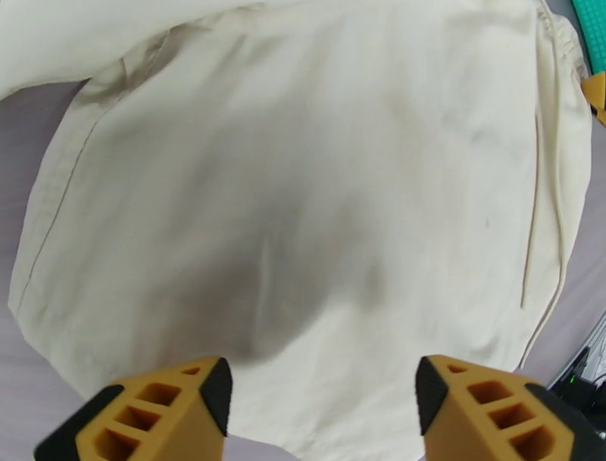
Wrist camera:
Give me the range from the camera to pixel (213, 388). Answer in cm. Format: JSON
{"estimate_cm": 7.8}
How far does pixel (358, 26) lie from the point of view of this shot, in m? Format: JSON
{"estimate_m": 0.138}
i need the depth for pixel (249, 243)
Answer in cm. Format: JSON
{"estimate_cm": 12.9}
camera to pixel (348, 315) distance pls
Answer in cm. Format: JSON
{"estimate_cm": 14.7}
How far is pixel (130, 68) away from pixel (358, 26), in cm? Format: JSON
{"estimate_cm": 11.2}
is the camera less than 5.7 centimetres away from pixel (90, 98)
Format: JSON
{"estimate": false}
